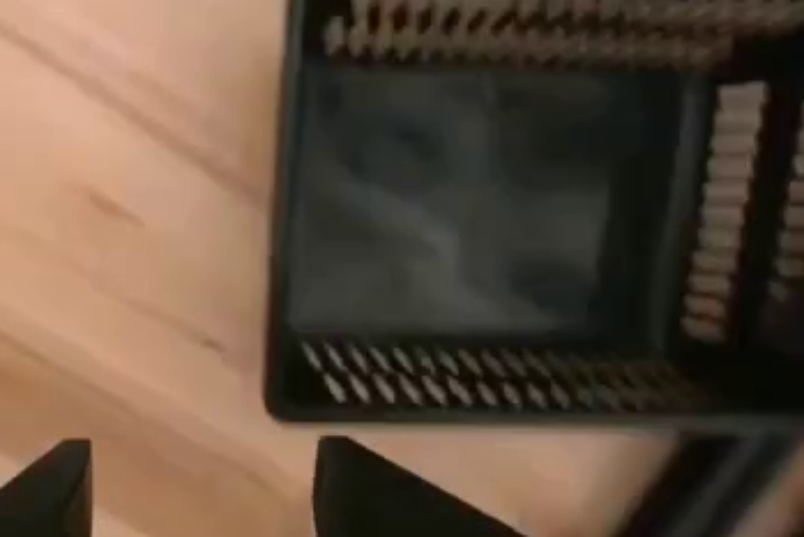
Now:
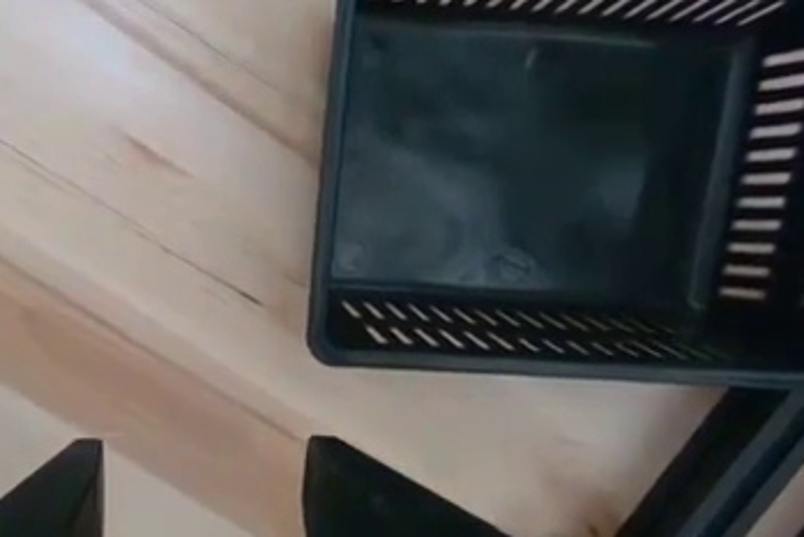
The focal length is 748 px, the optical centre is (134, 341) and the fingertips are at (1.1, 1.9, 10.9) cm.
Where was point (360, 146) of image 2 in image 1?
[311, 193]
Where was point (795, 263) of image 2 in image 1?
[754, 305]
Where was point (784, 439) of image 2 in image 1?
[736, 486]
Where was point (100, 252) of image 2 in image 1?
[62, 305]
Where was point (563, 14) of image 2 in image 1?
[510, 57]
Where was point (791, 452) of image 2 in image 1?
[751, 494]
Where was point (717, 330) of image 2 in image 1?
[679, 373]
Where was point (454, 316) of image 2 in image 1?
[416, 362]
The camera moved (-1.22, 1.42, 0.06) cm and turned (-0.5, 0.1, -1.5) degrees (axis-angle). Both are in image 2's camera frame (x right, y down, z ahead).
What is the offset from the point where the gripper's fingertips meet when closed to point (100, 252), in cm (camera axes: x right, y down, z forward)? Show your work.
Match in image 1: (62, 305)
Lens distortion: small
Without the rotation = (62, 305) rotated by (0.5, -0.1, 1.5) degrees = (62, 297)
Parallax in y = 297 − 252 = 45 px
Pixels from centre = 297 − 341 = -44 px
Depth = (focal length × move down − pixels from centre × move ahead) / parallax = (748 × 1.42 − (-44) × 0.06) / 45 = (1062.16 − (-2.64)) / 45 = 1064.8 / 45 = 23.7 cm
Right of the camera = (x − centre x) × depth / focal length = (100 − 134) × 23.7 / 748 = -1.1 cm
Down from the camera = (y − centre y) × depth / focal length = (252 − 341) × 23.7 / 748 = -2.8 cm
From the fingertips = (right, down, depth) − fingertips = (-1.1, -2.8, 23.7) − (1.1, 1.9, 10.9) = (-2.2, -4.7, 12.8) cm
Would closing now pinch that exact spot? no
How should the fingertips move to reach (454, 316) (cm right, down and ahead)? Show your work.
Match in image 1: (416, 362)
Lens distortion: small
Without the rotation = (416, 362) rotated by (0.5, -0.1, 1.5) degrees = (414, 363)
Parallax in y = 363 − 316 = 47 px
Pixels from centre = 363 − 341 = 22 px
Depth = (focal length × move down − pixels from centre × move ahead) / parallax = (748 × 1.42 − 22 × 0.06) / 47 = (1062.16 − 1.32) / 47 = 1060.84 / 47 = 22.6 cm
Right of the camera = (x − centre x) × depth / focal length = (454 − 134) × 22.6 / 748 = 9.7 cm
Down from the camera = (y − centre y) × depth / focal length = (316 − 341) × 22.6 / 748 = -0.8 cm
From the fingertips = (right, down, depth) − fingertips = (9.7, -0.8, 22.6) − (1.1, 1.9, 10.9) = (8.6, -2.7, 11.7) cm
Would closing now pinch that exact spot? no
